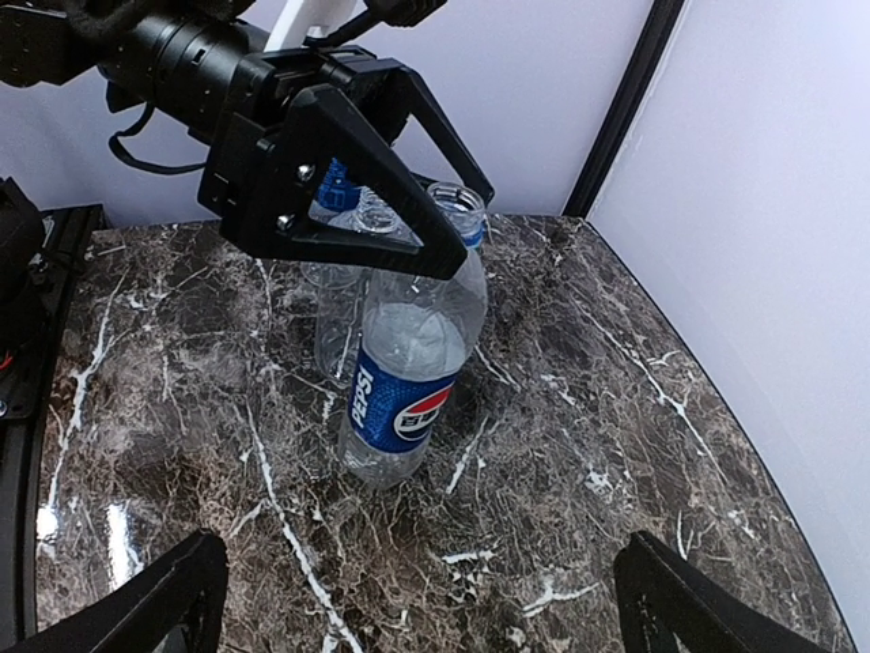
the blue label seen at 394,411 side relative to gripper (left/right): Left
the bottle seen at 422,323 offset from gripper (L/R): Left: 0.001 m
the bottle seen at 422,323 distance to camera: 0.230 m
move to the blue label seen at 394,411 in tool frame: Left: 0.016 m; down: 0.065 m; forward: 0.148 m
